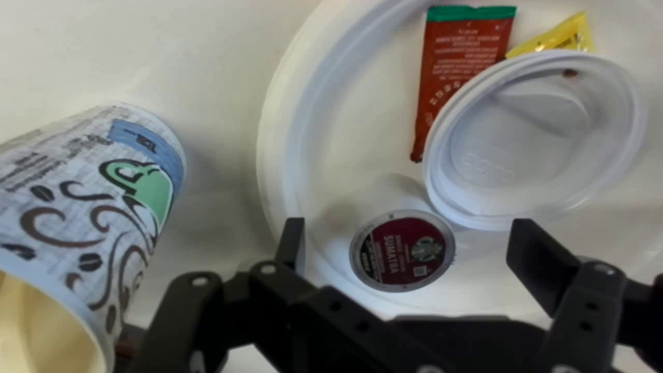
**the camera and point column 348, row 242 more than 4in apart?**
yes

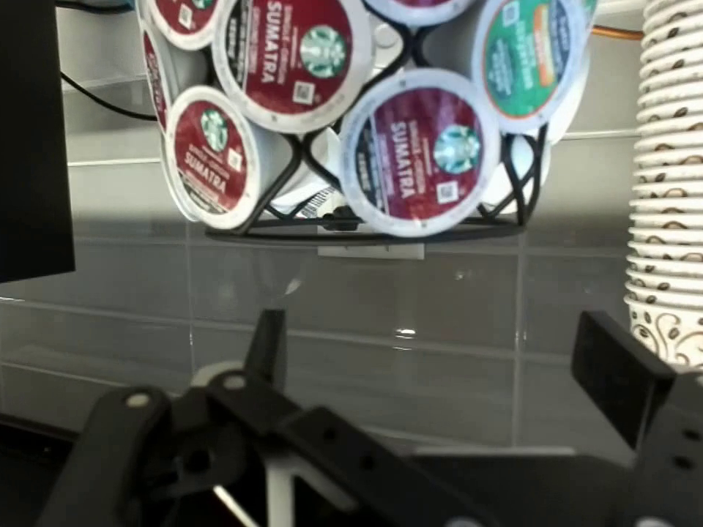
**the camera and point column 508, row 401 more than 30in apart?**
no

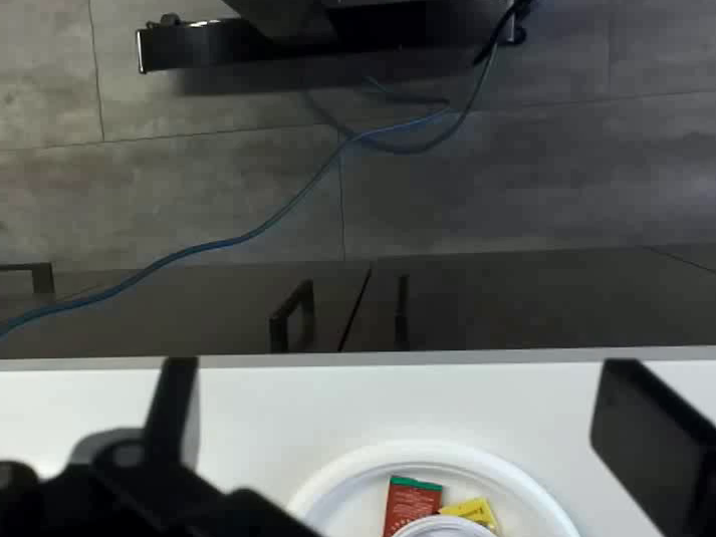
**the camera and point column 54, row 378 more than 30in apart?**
no

